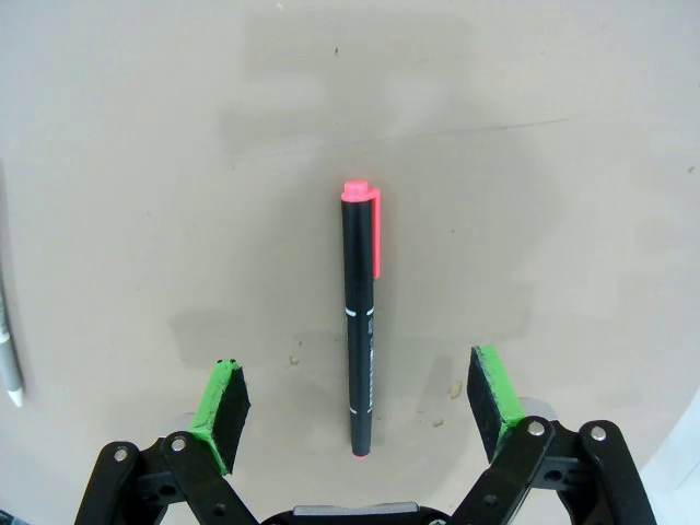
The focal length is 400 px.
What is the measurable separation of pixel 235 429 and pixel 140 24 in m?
0.142

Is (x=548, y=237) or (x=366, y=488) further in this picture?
(x=366, y=488)

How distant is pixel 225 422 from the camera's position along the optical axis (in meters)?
0.110

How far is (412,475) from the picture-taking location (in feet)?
0.672

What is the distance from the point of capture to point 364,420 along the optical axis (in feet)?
0.563

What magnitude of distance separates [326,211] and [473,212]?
5.5 centimetres

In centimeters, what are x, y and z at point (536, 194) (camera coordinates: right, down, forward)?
(7.2, -3.0, 14.1)

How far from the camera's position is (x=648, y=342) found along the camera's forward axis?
0.594ft

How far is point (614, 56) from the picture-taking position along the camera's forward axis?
0.118 m

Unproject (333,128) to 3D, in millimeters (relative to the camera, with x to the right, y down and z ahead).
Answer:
(-6, -48, 127)

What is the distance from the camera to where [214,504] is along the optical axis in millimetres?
70

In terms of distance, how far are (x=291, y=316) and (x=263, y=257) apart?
2.7 centimetres

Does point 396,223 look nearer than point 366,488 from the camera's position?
Yes

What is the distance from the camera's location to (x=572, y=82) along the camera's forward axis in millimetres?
123

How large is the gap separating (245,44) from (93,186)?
0.256 ft

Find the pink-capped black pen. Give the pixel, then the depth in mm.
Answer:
(361, 329), 150 mm

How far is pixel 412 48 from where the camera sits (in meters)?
0.117

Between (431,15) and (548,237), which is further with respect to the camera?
(548,237)
